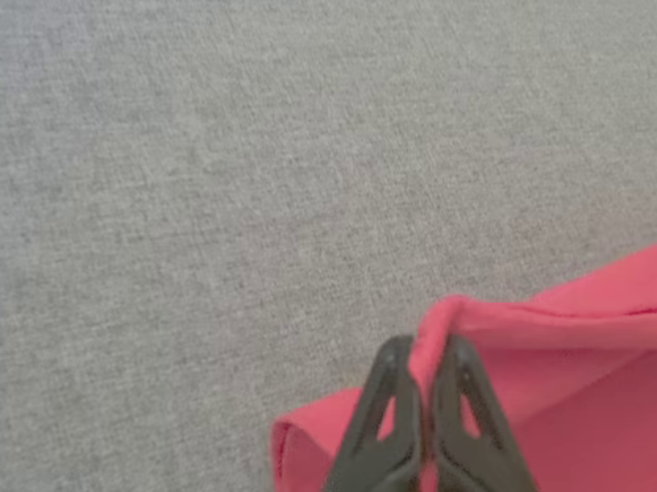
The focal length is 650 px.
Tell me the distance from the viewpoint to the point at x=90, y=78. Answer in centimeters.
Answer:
20.1 centimeters
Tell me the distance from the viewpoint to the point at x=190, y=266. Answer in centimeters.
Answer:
17.8 centimeters
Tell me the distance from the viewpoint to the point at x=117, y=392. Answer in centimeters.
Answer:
15.8 centimeters
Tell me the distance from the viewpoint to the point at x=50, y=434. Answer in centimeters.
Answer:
15.1 centimeters
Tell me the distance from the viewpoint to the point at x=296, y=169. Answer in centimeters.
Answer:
20.1 centimeters
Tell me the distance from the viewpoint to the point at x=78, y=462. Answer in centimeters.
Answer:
15.0 centimeters
